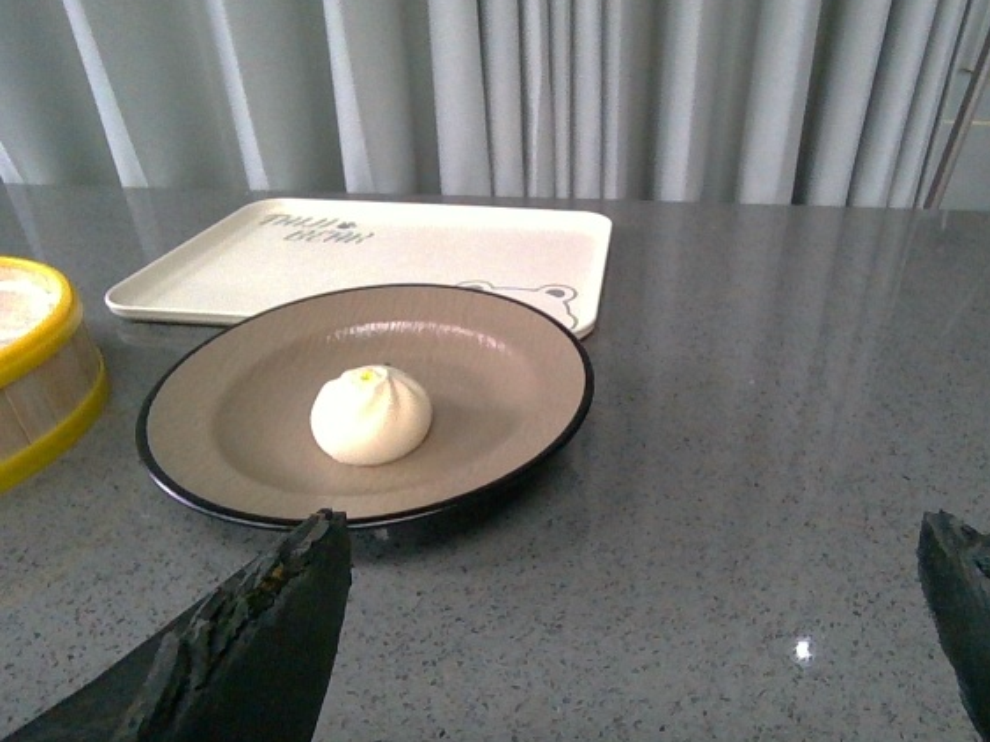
> Distance, please: fingertips to the plate at 224,436. Report lengths in m. Tell me briefly.
Looks like 0.304 meters.
